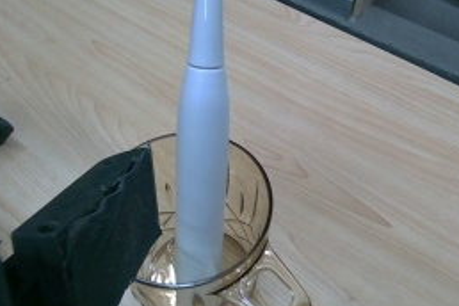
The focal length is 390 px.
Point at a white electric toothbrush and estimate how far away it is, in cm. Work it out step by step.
Position in the image: (203, 98)
Edge pixels: (180, 104), (228, 105)
Size in the image = sqrt((228 - 180)^2 + (105 - 104)^2) = 48 px
Actual size ≈ 2.0 cm
Depth = focal length * actual size / size in the image = 390 * 2.0 / 48 = 16.2 cm
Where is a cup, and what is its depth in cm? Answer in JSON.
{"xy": [219, 305], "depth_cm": 18.9}
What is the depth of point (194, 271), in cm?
19.8
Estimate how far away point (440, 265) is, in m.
0.27
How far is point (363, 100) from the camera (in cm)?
36.4
